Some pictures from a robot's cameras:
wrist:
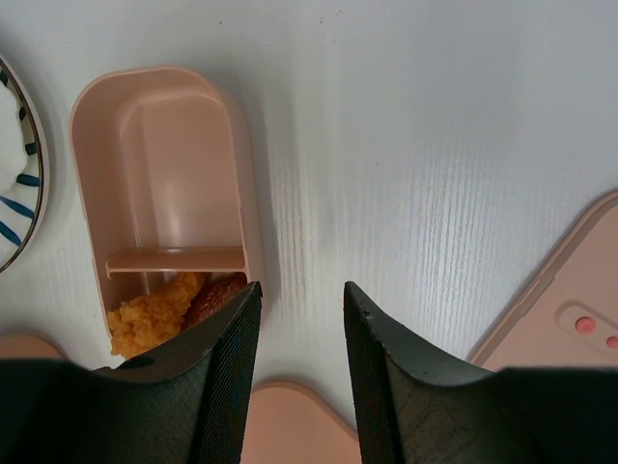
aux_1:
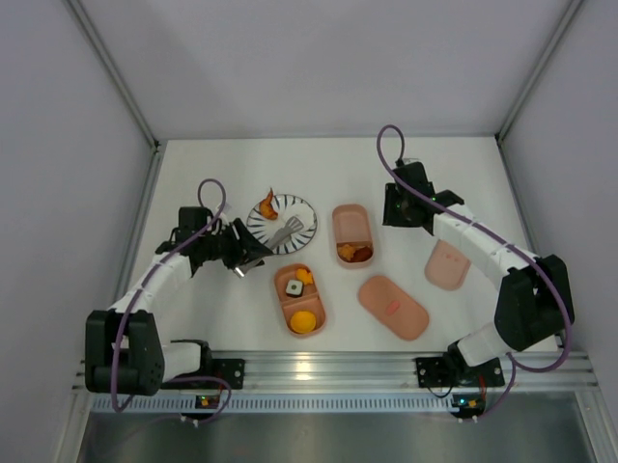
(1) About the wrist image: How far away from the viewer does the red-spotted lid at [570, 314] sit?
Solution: 9.5 inches
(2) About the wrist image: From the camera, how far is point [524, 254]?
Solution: 9.5 inches
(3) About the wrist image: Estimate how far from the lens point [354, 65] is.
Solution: 9.1 inches
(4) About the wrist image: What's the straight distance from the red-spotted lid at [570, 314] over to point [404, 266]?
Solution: 4.3 inches
